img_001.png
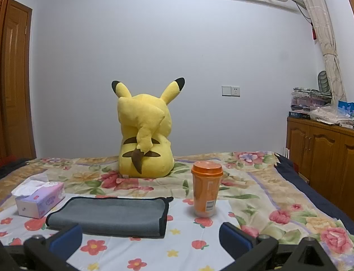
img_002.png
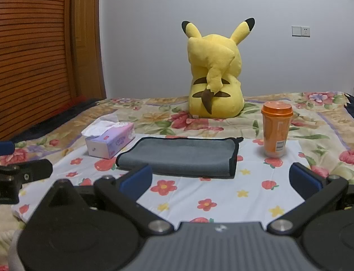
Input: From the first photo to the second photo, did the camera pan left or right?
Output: left
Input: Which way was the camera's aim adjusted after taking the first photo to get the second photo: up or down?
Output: down
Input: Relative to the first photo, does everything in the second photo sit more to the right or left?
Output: right
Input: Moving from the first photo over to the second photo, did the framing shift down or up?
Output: down
